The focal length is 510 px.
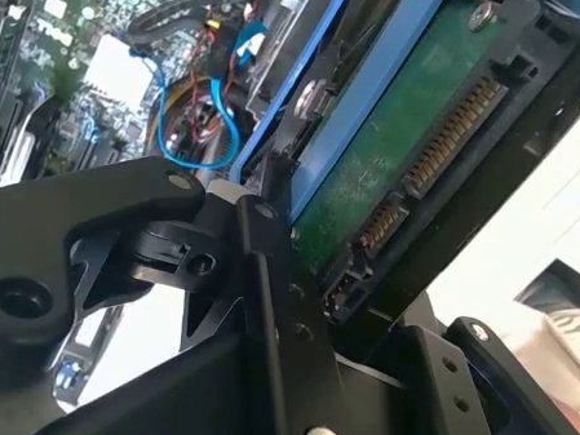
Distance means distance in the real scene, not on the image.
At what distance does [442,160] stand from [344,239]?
0.091 ft

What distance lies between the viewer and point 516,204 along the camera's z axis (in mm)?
482

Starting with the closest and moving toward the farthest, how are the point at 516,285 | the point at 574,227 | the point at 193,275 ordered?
the point at 193,275 < the point at 574,227 < the point at 516,285

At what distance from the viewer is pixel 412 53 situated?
115 millimetres

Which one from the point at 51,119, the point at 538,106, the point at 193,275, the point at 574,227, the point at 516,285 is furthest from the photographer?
the point at 516,285

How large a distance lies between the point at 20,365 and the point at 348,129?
8.8 centimetres

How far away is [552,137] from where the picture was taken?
0.090 metres

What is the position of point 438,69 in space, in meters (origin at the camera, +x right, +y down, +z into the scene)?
(0.030, -0.030, 0.104)

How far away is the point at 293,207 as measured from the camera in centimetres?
13.4

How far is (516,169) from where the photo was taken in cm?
9.4

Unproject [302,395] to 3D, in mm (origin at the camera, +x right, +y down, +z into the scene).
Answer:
(2, 25, 71)

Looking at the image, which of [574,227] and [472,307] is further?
[472,307]

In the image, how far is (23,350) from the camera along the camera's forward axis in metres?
0.063

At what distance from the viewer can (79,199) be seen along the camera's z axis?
0.088m

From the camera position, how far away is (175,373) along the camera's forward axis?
0.241 feet

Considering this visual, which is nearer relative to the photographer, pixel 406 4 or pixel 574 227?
pixel 406 4

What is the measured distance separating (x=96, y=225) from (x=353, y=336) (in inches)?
2.37

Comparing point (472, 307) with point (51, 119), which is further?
point (472, 307)

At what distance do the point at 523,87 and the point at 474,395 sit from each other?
56mm

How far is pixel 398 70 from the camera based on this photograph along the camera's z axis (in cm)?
11.8

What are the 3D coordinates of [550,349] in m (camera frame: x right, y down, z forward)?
(0.350, 0.177, 0.679)

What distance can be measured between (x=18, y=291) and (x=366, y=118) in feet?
0.278

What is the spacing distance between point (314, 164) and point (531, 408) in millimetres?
75
